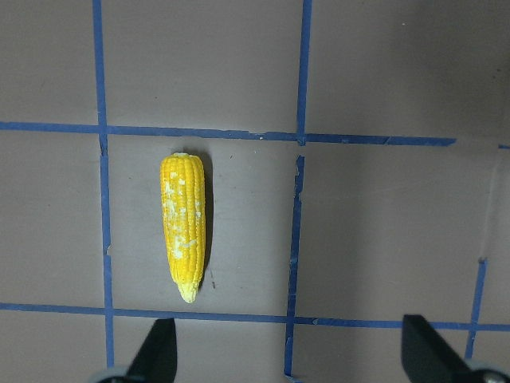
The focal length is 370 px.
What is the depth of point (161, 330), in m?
0.134
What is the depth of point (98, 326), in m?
0.494
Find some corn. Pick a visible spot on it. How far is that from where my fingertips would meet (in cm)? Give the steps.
Where the fingertips would meet: pixel (285, 325), depth ≈ 16.0 cm
Corn: pixel (181, 175), depth ≈ 40.4 cm
Ahead = object depth - fingertip depth = 40.4 - 16.0 = 24.4 cm
Right of the fingertips ≈ -9.5 cm
Down from the fingertips ≈ -7.7 cm
Straight-line distance = √(ahead² + right² + down²) = √(24.4² + (-9.5)² + (-7.7)²) = 27.3 cm
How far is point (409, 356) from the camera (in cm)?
13.8
